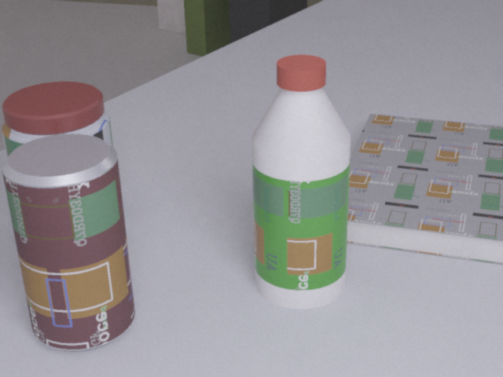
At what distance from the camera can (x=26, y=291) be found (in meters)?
0.492

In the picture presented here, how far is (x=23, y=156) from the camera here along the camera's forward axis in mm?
465

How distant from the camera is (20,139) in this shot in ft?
1.891

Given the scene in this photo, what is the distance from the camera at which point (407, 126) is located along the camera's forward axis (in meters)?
0.740

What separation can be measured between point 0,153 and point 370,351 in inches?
16.92

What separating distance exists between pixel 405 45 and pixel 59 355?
26.27 inches

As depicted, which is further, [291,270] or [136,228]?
[136,228]

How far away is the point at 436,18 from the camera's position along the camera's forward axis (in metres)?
1.116

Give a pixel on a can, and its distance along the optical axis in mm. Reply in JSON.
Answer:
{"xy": [71, 239], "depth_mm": 457}

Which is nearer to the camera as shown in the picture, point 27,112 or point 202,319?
point 202,319

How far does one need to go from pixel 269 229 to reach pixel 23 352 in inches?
6.72

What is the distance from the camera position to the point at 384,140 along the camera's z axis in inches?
28.17

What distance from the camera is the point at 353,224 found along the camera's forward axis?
1.954 ft

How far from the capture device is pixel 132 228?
2.068ft

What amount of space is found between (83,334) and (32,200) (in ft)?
0.309

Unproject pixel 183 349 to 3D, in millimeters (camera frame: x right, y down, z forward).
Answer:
(-42, 100, 498)

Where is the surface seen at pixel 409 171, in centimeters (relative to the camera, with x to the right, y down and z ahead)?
(13.0, -1.4, 66.0)

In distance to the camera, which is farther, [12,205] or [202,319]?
[202,319]
